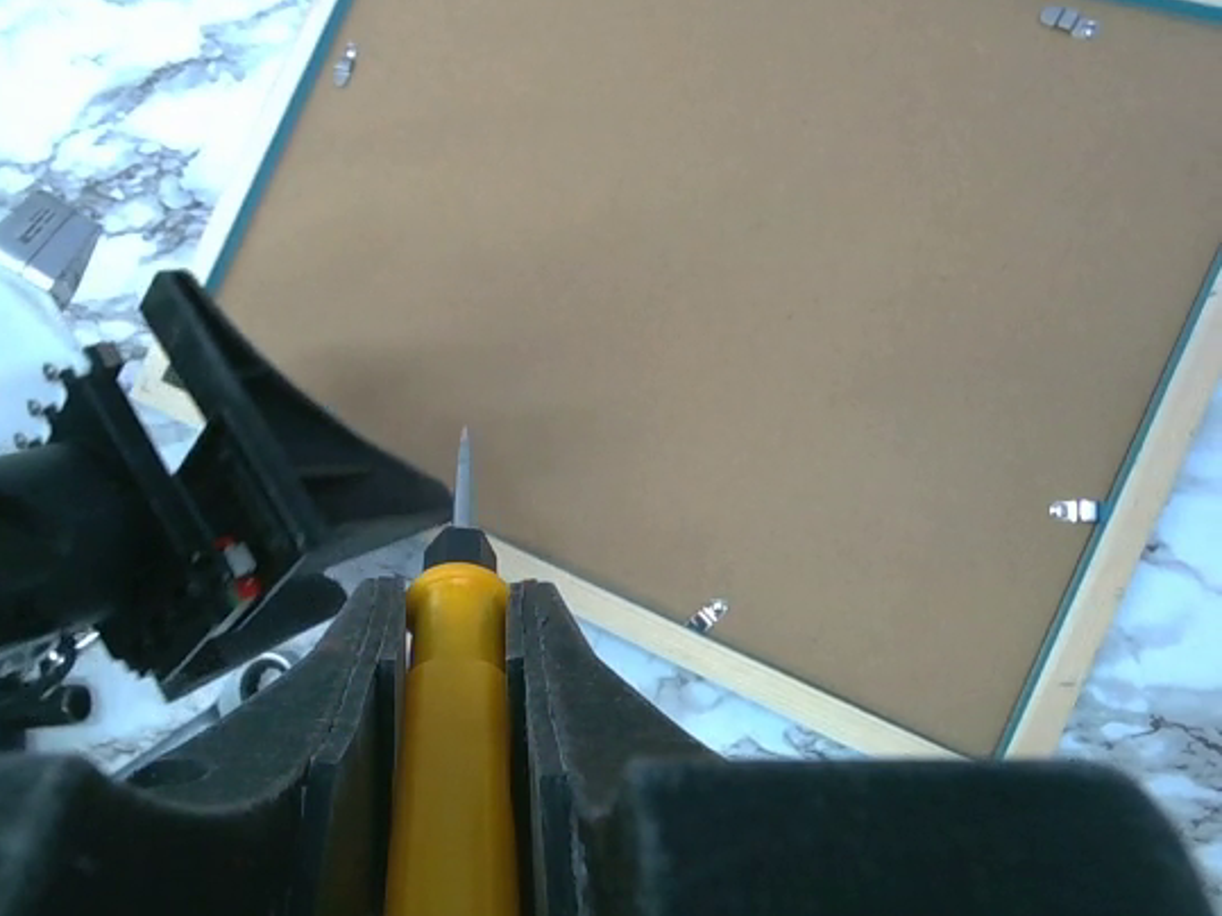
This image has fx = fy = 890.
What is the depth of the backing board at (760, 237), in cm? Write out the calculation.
True size ≈ 40.2 cm
Opposite edges: (359, 48), (1146, 420)
Size in pixels = √((1146 − 359)² + (420 − 48)²) = 870 px
Depth = focal length × true size ÷ size in pixels = 890 × 40.2 ÷ 870 = 41.1 cm
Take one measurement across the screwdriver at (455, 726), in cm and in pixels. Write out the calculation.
True size ≈ 1.0 cm
Opposite edges: (400, 726), (508, 726)
Size in pixels = 508 − 400 = 108 px
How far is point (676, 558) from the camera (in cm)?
38.0
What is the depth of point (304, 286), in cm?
45.2
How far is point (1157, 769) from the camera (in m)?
0.333
